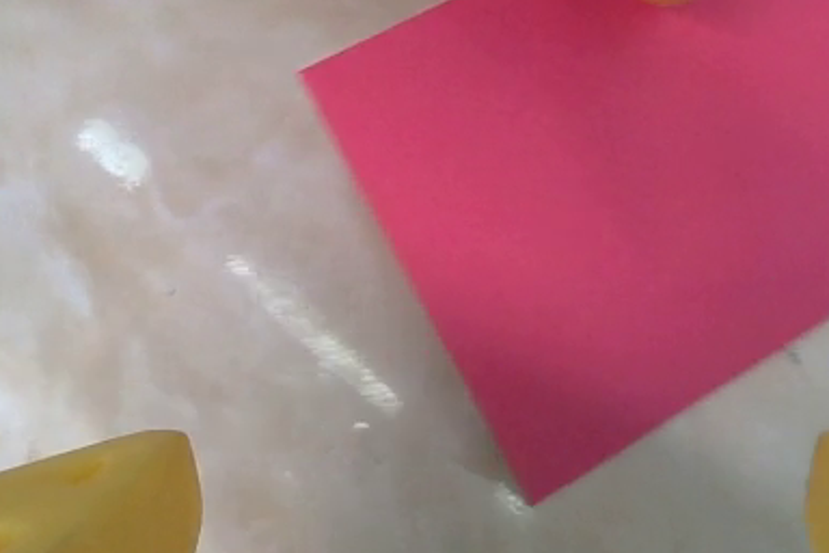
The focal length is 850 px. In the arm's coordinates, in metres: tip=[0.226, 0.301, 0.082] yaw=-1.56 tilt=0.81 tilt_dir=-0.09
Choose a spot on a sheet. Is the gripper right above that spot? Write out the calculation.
Sheet: pixel (737, 165)
Where the gripper would land: (460, 470)
Offset right in the picture ≈ 0.061 m
Offset up in the picture ≈ 0.063 m
Picture right, in the arm's axes = (cos(yaw), sin(yaw)) = (cos(-1.56), sin(-1.56)) = (0.011, -1.000)
Picture up, in the arm's axes = (-sin(yaw), cos(yaw)) = (1.000, 0.011)
Move = offset right × picture right + offset up × picture up = 0.061 × (0.011, -1.000) + 0.063 × (1.000, 0.011) = (0.064, -0.060) m
New position = tip + move = (0.226, 0.301) + (0.064, -0.060) = (0.290, 0.241) m
Length of the move = √(0.064² + (-0.060)²) = 0.088 m
Lined up (within 0.02 m)? 0.088 ≥ 0.02, so no
